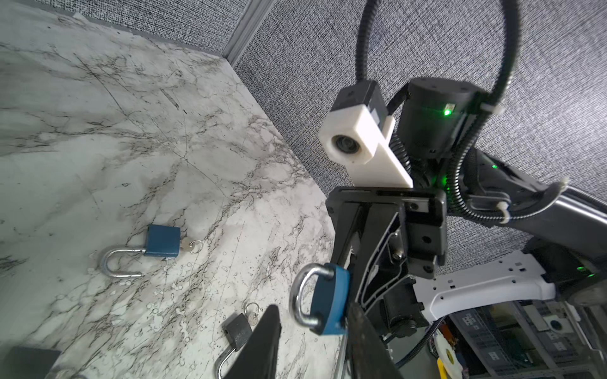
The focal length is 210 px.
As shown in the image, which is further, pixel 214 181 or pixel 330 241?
pixel 330 241

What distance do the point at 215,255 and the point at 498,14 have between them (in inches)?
29.31

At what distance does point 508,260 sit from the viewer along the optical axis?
0.36m

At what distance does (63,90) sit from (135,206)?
17.3cm

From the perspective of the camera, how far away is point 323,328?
0.12 m

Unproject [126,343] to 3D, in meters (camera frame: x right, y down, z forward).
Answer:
(-0.183, 0.137, 0.208)

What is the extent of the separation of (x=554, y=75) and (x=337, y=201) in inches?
25.32

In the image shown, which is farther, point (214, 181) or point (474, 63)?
point (474, 63)

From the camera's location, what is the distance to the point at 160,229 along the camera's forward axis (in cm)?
26.9

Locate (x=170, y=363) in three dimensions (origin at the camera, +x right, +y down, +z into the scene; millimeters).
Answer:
(-151, 167, 224)

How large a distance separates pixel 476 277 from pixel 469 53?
0.48 m

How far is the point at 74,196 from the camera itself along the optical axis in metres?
0.23

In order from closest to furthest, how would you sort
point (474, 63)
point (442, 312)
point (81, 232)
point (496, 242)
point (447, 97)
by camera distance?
point (447, 97) < point (81, 232) < point (442, 312) < point (474, 63) < point (496, 242)

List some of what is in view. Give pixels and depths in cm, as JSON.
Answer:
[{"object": "blue padlock", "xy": [329, 298], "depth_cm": 12.7}]

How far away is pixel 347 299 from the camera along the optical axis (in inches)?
5.34

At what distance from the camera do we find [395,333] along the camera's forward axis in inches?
16.21

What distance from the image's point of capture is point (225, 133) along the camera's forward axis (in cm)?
47.5

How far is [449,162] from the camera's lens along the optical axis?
0.690 ft
